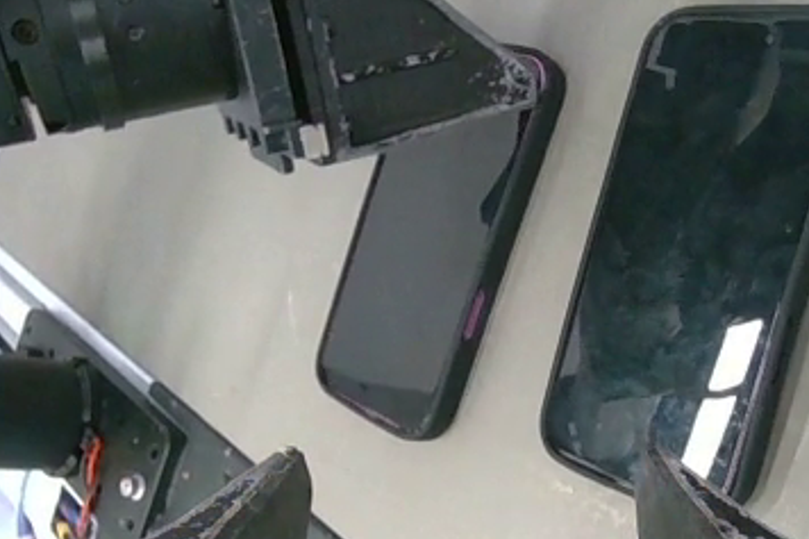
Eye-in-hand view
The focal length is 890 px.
> How far forward is the phone at pixel (751, 96), measured from the fingertips along where the gripper points?
0.145 m.
> How far should you strafe to line up with the phone at pixel (751, 96)?
0.080 m right, approximately.
